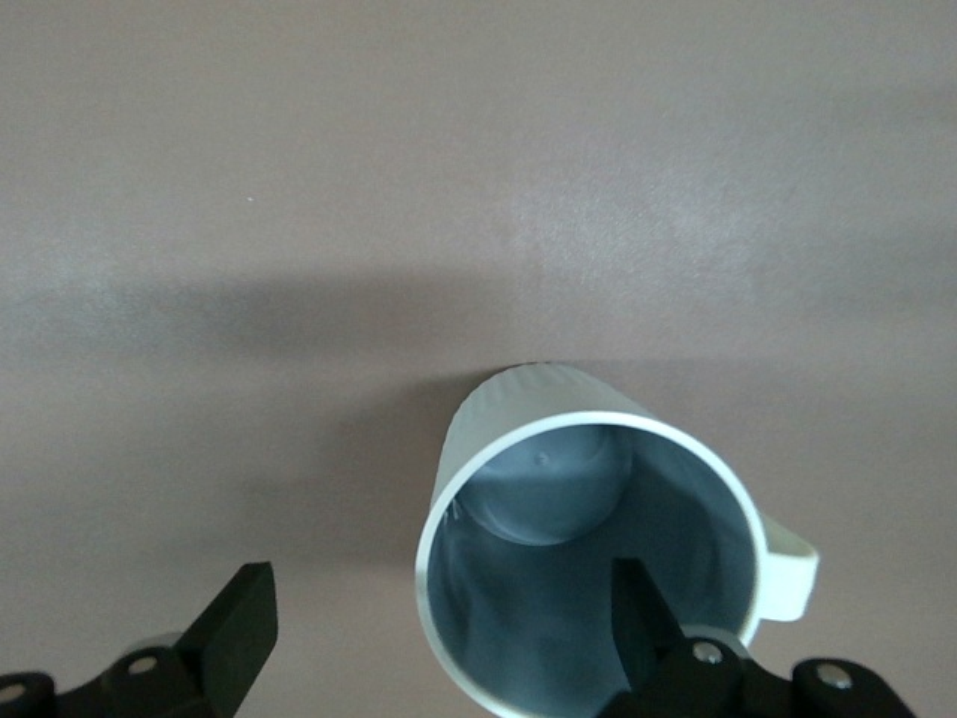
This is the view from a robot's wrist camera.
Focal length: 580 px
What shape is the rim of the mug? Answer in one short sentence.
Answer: The mug's rim is round.
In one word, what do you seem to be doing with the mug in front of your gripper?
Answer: Grasping
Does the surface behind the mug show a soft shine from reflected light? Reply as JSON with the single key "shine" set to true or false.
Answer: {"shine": true}
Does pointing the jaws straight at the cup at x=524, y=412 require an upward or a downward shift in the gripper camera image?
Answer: up
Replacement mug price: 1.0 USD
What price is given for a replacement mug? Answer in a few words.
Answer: 1.0 USD
